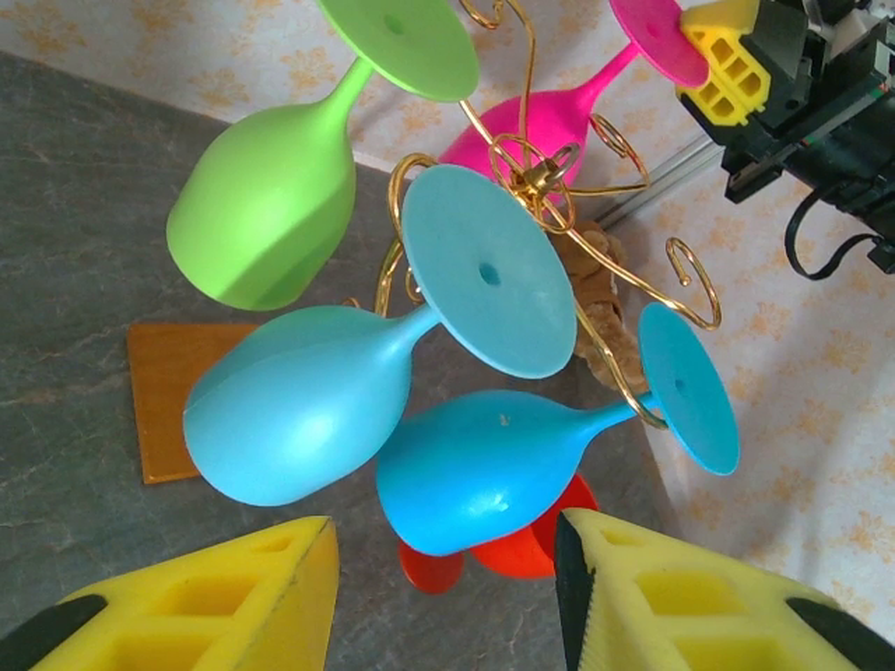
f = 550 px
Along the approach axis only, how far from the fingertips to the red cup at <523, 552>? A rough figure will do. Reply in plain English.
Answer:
Moving straight along its axis, the tool tip reaches the level of the red cup at <523, 552> after 22 cm.
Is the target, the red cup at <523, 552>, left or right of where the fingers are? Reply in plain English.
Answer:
The lateral correction needed for the red cup at <523, 552> is to the right.
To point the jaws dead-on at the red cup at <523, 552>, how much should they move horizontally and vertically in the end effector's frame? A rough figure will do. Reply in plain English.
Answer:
To line the gripper up with the red cup at <523, 552> in its own frame, it should move 5 cm to the right and 24 cm down.
